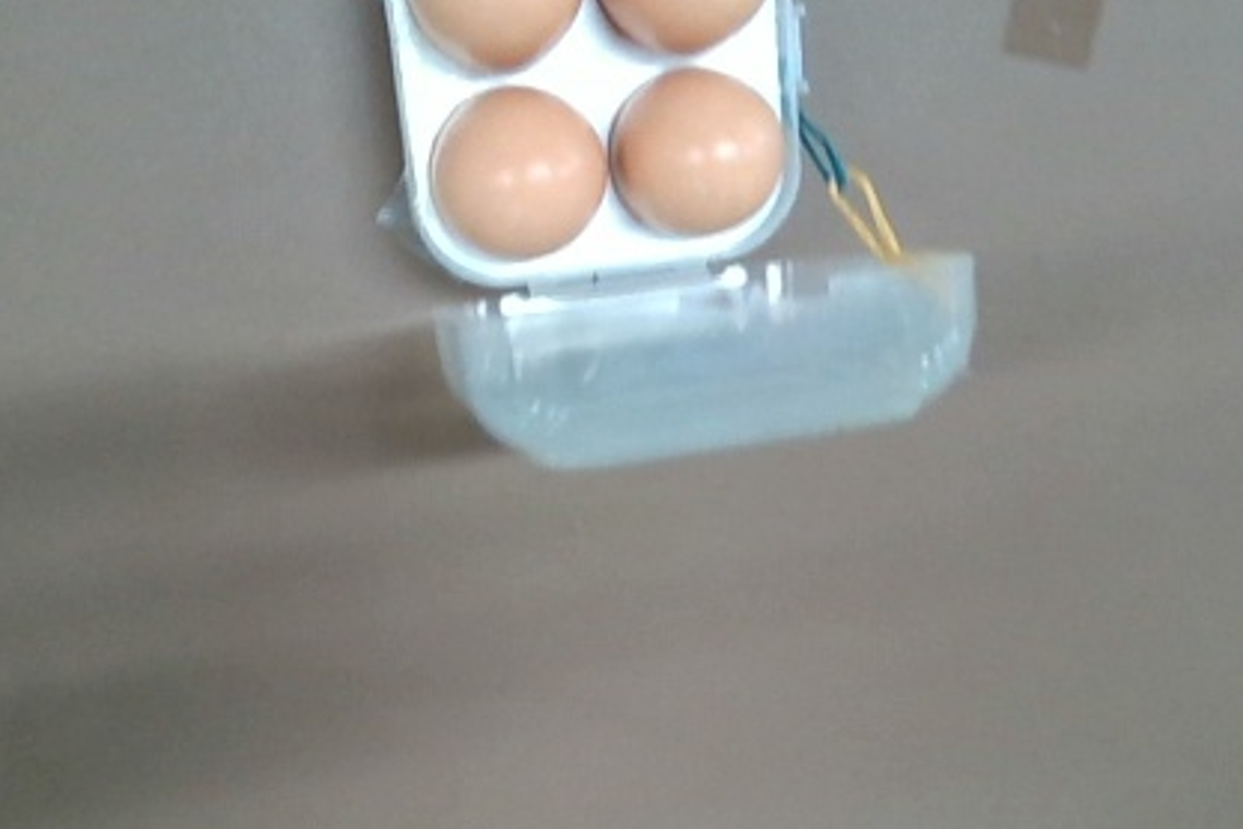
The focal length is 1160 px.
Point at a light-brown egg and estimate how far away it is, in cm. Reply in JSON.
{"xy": [699, 156], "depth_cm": 27.2}
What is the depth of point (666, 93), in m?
0.277
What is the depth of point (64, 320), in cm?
30.5
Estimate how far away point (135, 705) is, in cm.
33.6
